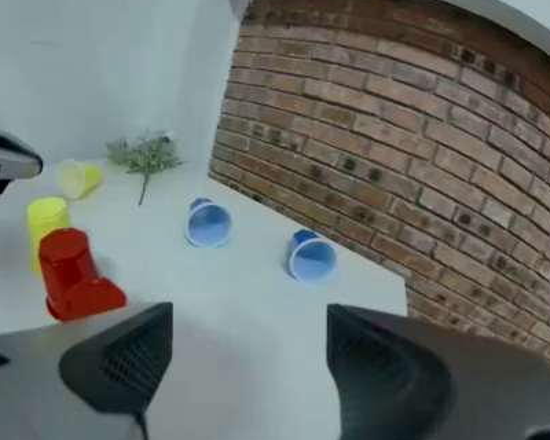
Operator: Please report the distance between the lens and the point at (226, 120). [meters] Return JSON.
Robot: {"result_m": 0.705}
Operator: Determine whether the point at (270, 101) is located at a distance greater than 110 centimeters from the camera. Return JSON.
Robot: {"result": false}
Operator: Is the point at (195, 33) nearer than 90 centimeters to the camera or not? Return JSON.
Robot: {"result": true}
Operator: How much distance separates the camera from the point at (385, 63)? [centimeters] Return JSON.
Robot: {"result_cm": 45.5}
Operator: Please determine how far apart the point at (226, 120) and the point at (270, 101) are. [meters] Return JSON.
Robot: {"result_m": 0.190}
